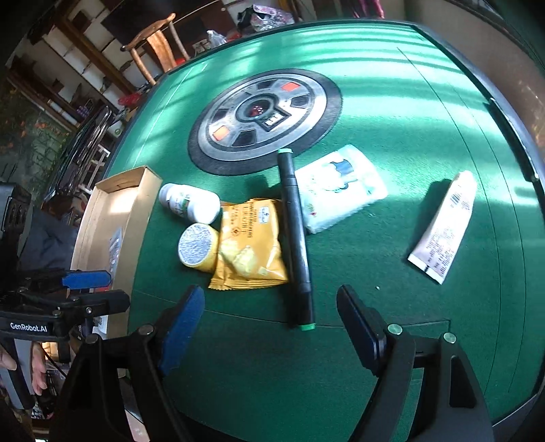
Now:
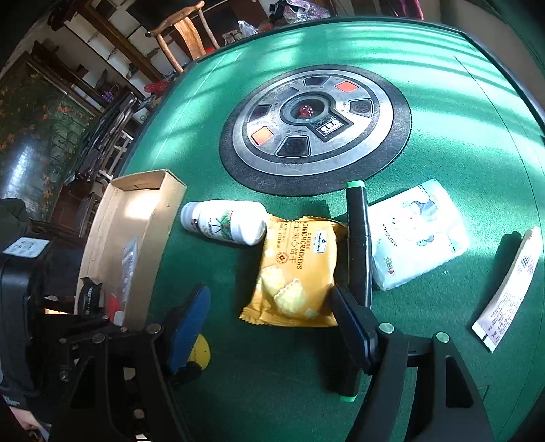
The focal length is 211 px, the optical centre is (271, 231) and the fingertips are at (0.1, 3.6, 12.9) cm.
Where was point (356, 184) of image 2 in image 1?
[283, 151]
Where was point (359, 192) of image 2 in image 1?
[284, 159]
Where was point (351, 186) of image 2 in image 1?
[279, 153]
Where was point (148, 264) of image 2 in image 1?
[132, 246]
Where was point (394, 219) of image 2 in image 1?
[313, 176]
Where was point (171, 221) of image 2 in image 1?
[150, 208]
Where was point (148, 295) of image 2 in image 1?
[133, 272]
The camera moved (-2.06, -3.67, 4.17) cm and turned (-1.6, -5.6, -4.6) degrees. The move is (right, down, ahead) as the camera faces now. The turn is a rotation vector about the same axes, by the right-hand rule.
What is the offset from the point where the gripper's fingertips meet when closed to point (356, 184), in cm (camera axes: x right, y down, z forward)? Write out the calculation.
In image 1: (283, 151)
Lens distortion: too large to triangulate
Estimated depth ≈ 11.4 cm
Right of the camera ≈ 5.0 cm
Down from the camera ≈ -2.7 cm
Offset = (right, down, depth) - fingertips = (5.0, -2.7, 11.4) - (0.1, 3.6, 12.9) = (4.9, -6.3, -1.5) cm
Would closing now pinch that exact spot? no
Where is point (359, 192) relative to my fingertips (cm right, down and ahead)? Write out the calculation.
In image 1: (284, 159)
Lens distortion: too large to triangulate
Estimated depth ≈ 11.2 cm
Right of the camera ≈ 5.0 cm
Down from the camera ≈ -2.2 cm
Offset = (right, down, depth) - fingertips = (5.0, -2.2, 11.2) - (0.1, 3.6, 12.9) = (4.9, -5.8, -1.7) cm
Would closing now pinch that exact spot? no
